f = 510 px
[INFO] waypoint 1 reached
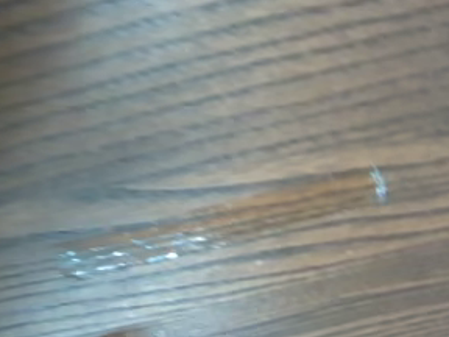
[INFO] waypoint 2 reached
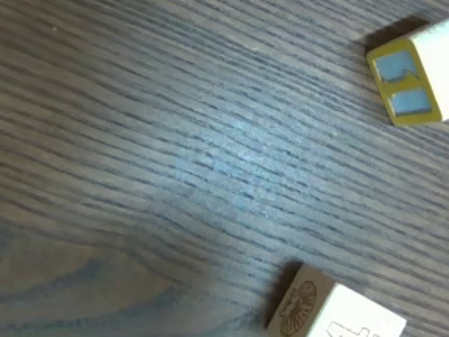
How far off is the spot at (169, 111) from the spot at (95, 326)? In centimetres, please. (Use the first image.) Around 8.8 cm
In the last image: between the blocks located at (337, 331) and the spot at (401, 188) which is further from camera The spot at (401, 188)
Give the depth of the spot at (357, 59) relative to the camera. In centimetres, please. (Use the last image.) Around 19.6 cm
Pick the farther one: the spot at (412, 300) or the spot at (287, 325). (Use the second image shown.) The spot at (412, 300)
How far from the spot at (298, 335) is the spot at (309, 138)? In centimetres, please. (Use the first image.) Around 9.2 cm
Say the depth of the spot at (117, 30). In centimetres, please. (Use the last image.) Around 17.5 cm
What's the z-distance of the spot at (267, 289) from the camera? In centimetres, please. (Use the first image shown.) Around 21.1 cm
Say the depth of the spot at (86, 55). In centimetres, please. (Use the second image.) Around 17.3 cm
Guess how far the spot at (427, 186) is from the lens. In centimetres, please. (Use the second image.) Around 20.5 cm
